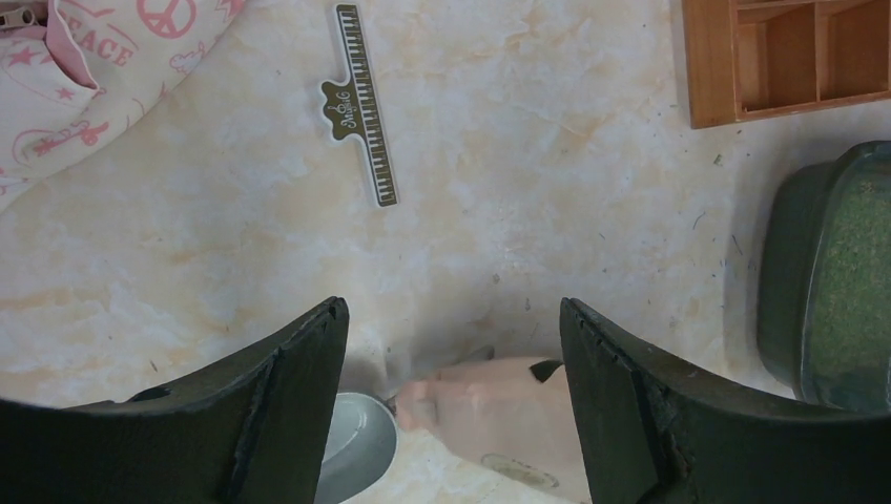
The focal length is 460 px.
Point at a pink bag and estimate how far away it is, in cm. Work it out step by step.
Pixel: (493, 404)
Edges: (486, 466), (531, 358)
Size in the image = sqrt((531 - 486)^2 + (466 - 358)^2) = 117 px
Physical size ≈ 8.1 cm
Depth = focal length * physical size / size in the image = 460 * 8.1 / 117 = 31.8 cm
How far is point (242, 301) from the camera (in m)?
0.334
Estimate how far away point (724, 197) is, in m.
0.433
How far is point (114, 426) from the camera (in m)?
0.048
